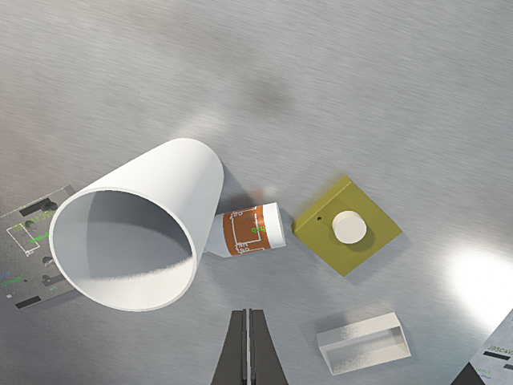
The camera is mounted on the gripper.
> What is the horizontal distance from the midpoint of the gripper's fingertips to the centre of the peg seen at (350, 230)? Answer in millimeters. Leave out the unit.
123
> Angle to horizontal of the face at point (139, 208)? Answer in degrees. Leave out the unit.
88
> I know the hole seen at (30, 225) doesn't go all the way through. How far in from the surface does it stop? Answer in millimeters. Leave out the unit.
4
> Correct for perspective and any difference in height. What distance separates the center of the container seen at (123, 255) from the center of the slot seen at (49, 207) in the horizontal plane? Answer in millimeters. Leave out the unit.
169
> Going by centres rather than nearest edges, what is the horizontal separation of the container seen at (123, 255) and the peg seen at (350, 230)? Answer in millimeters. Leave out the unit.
188
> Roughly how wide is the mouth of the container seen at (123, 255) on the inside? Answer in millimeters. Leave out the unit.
89
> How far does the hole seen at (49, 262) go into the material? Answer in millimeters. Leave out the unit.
6
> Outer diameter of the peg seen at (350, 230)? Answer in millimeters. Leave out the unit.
33
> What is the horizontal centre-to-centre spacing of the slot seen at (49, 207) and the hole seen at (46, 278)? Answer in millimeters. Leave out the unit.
108
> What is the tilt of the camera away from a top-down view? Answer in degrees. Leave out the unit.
22
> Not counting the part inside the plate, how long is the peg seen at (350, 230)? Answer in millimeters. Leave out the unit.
14
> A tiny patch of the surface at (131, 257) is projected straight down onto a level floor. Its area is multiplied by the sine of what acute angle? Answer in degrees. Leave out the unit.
1
